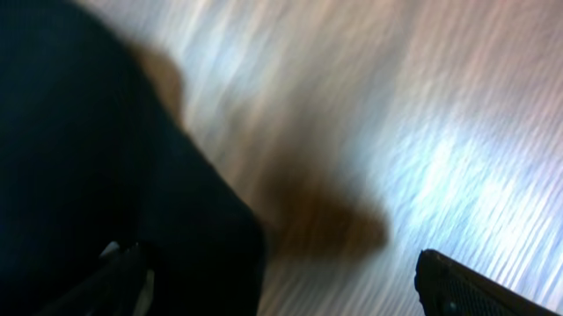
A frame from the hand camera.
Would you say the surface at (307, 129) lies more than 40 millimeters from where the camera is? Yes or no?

yes

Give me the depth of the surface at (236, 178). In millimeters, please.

103 millimeters

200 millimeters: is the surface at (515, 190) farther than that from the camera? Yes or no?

no

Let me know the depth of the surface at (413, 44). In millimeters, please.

96 millimeters

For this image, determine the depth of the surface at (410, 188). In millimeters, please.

105 millimeters

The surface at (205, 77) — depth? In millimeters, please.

97 millimeters

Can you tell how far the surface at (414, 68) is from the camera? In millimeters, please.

98 millimeters

